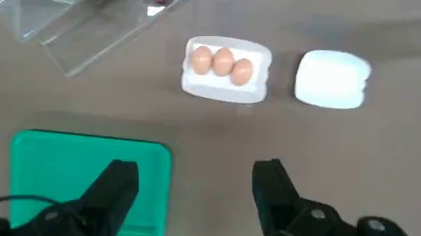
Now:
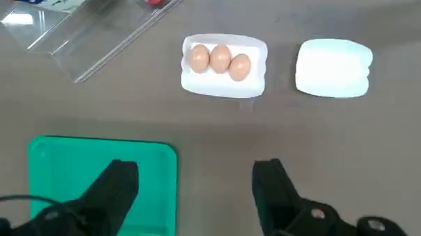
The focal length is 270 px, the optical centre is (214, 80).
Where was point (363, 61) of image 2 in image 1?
[360, 74]
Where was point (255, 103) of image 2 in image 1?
[253, 107]
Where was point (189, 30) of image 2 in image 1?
[194, 31]
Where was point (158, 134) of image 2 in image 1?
[153, 133]
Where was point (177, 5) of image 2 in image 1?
[183, 4]
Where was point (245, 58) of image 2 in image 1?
[248, 63]
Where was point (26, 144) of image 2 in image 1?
[9, 137]
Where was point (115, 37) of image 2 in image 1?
[115, 32]
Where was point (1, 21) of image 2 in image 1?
out of view
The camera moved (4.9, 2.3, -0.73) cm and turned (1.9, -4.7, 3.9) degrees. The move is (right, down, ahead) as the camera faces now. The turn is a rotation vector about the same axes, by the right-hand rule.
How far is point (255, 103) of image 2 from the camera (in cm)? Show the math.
Same point in image 1: (253, 107)
Lens distortion: small
With the camera's turn undone = (253, 107) rotated by (-1.9, 4.7, -3.9) degrees = (278, 113)
Parallax in x = 278 - 255 = 23 px
Pixels from centre = 278 - 214 = 64 px
Depth = (focal length * move right - pixels from centre * move ahead) / parallax = (270 * 4.9 - 64 * (-0.73)) / 23 = (1323 - (-46.72)) / 23 = 1369.72 / 23 = 59.6 cm
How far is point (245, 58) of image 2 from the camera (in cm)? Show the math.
Same point in image 1: (248, 63)
Lens distortion: small
With the camera's turn undone = (248, 63) rotated by (-1.9, 4.7, -3.9) degrees = (270, 69)
Parallax in x = 270 - 245 = 25 px
Pixels from centre = 270 - 214 = 56 px
Depth = (focal length * move right - pixels from centre * move ahead) / parallax = (270 * 4.9 - 56 * (-0.73)) / 25 = (1323 - (-40.88)) / 25 = 1363.88 / 25 = 54.6 cm
